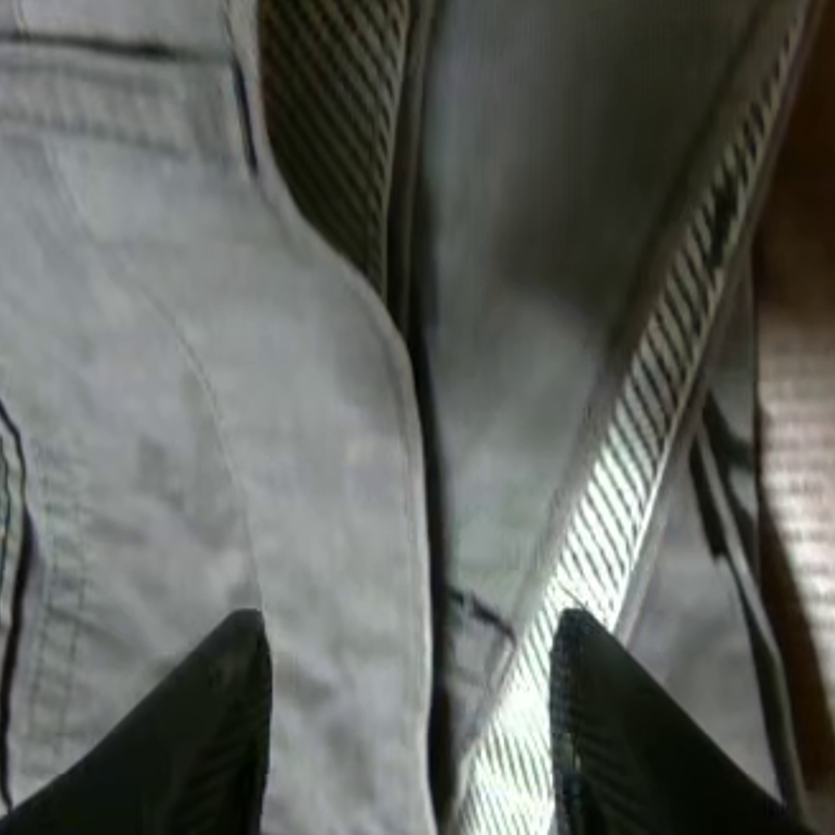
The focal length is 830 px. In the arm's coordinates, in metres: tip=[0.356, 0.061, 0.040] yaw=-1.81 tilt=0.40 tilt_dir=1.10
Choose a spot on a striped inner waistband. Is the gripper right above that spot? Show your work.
Striped inner waistband: pixel (627, 505)
Going straight down, the gripper lands at: (508, 522)
Error right in the picture ~ 0.017 m
Error up in the picture ~ 0.005 m
Picture right, in the arm's axes = (cos(yaw), sin(yaw)) = (cos(-1.81), sin(-1.81)) = (-0.237, -0.972)
Picture up, in the arm's axes = (-sin(yaw), cos(yaw)) = (0.972, -0.237)
Move = error right * picture right + error up * picture up = 0.017 * (-0.237, -0.972) + 0.005 * (0.972, -0.237) = (0.001, -0.018) m
New position = tip + move = (0.356, 0.061) + (0.001, -0.018) = (0.357, 0.043) m
Distance to move = sqrt(0.001**2 + (-0.018)**2) = 0.018 m
Lined up (within 0.02 m)? 0.018 < 0.02, so yes
